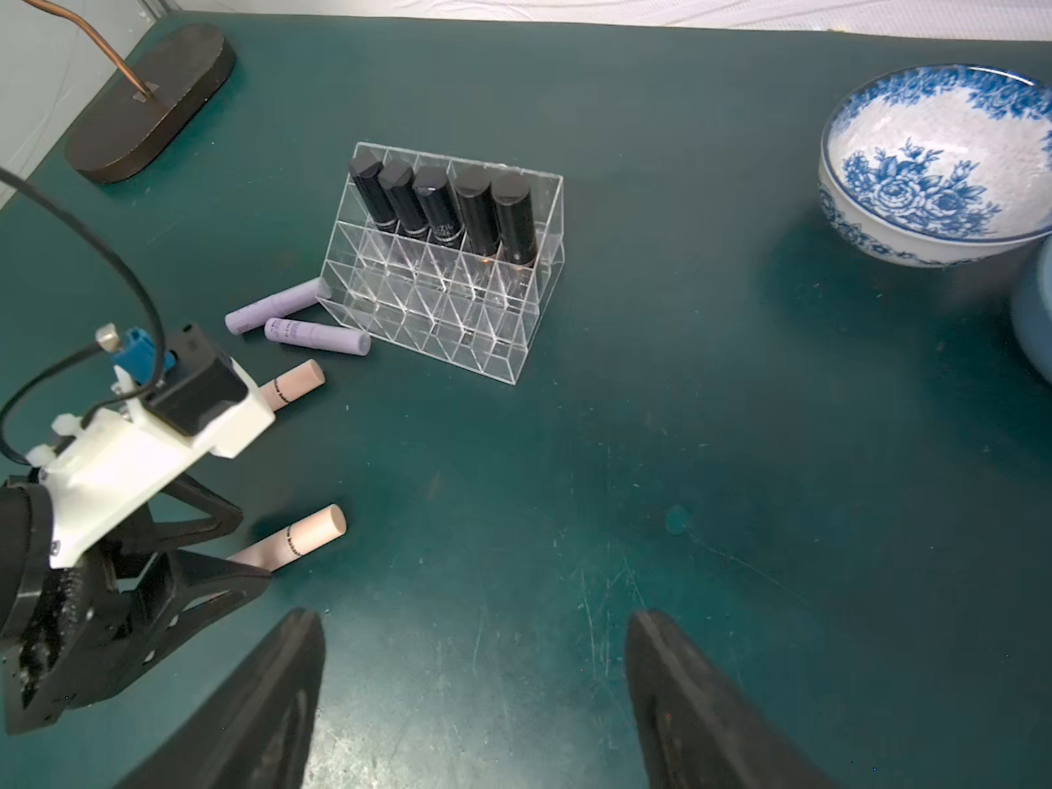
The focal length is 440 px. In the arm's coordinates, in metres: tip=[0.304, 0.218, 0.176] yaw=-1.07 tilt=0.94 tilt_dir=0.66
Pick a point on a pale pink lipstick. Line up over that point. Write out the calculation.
Pale pink lipstick: at (297, 382)
Where the gripper would land: (529, 629)
Gap right in the image ≈ -0.154 m
Gap up in the image ≈ 0.144 m
Image right, in the arm's axes = (cos(yaw), sin(yaw)) = (cos(-1.07), sin(-1.07)) = (0.480, -0.877)
Image up, in the arm's axes = (-sin(yaw), cos(yaw)) = (0.877, 0.480)
Move = gap right × image right + gap up × image up = -0.154 × (0.480, -0.877) + 0.144 × (0.877, 0.480) = (0.052, 0.204) m
Goal = tip + move = (0.304, 0.218) + (0.052, 0.204) = (0.356, 0.422) m
Length of the move = √(0.052² + 0.204²) = 0.211 m
Lined up before moving (within 0.02 m)? 0.211 ≥ 0.02, so no
